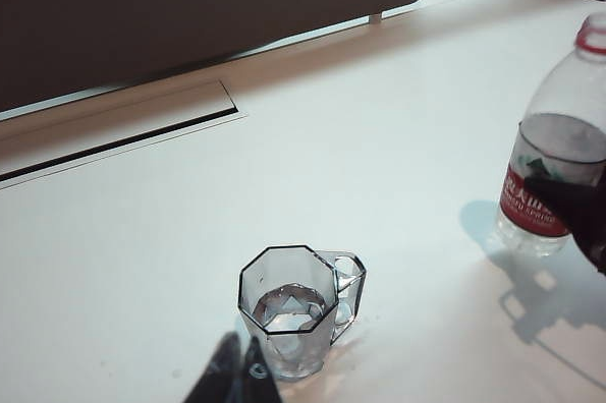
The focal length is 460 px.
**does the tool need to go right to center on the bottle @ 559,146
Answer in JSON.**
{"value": true}

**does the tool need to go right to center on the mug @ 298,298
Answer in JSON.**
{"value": true}

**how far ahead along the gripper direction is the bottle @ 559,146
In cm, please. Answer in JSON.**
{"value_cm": 26.7}

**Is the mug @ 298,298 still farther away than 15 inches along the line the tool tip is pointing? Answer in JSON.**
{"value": false}

